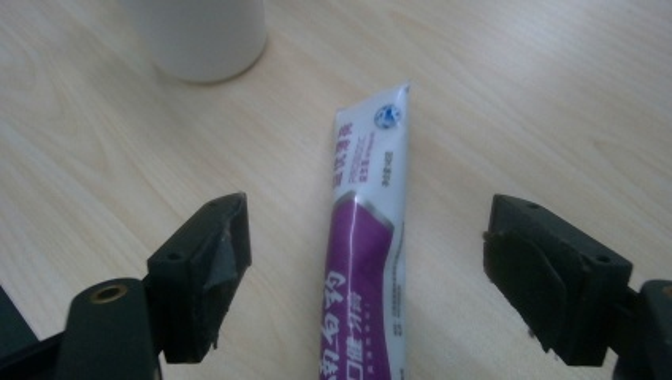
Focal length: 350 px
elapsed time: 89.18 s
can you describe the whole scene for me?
a white and purple tube with chinese writing on it lies on a light wood-grain table, between two black gripper fingers. the bottom part of a white, rounded container, maybe a cup, shows at the top left.
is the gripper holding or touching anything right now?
no, its fingers are open and not touching anything.
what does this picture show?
a robot gripper's two black fingers are open around a white and purple tube lying on a light wooden-looking table.
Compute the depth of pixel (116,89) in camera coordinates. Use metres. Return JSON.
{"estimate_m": 0.20}
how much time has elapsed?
89.18 seconds
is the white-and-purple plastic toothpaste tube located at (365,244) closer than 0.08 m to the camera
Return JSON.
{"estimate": false}
